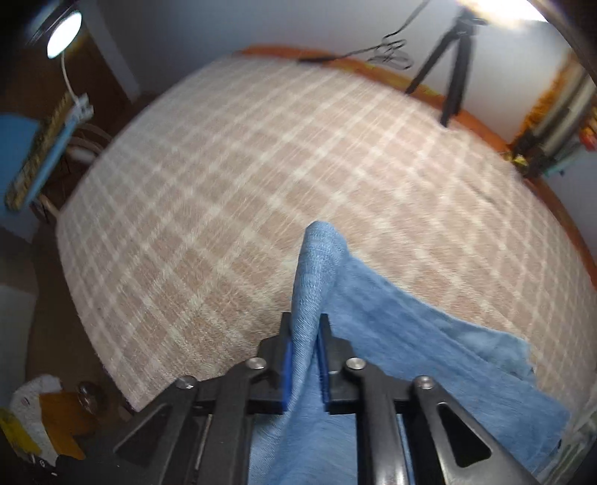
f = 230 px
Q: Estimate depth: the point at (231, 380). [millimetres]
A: 67 millimetres
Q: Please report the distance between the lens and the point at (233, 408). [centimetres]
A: 5.5 centimetres
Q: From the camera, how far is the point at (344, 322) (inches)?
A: 7.0 inches
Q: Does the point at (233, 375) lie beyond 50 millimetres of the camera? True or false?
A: true
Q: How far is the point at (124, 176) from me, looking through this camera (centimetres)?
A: 25.8 centimetres
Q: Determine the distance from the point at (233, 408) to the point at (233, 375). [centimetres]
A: 1.5 centimetres
